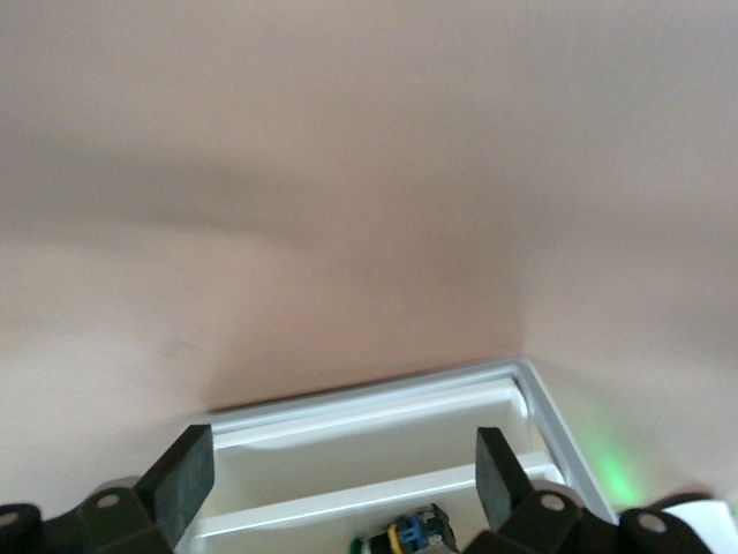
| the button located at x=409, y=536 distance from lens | 32.8 centimetres |
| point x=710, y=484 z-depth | 62.0 centimetres |
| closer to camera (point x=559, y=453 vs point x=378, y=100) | point x=378, y=100 |
